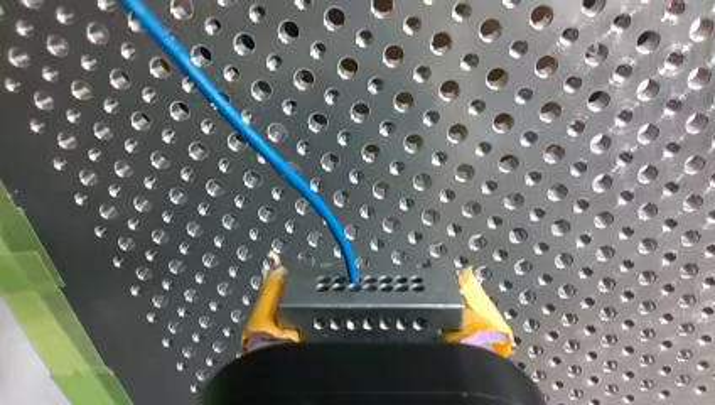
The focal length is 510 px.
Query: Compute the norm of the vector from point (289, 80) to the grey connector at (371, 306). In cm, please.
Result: Roughly 14.2 cm
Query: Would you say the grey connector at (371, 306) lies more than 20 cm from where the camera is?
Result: No
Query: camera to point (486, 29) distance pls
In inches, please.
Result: Roughly 8.3 in
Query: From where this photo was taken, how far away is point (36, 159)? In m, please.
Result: Roughly 0.251 m
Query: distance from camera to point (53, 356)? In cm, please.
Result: Roughly 32.1 cm
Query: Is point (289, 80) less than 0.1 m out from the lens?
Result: No
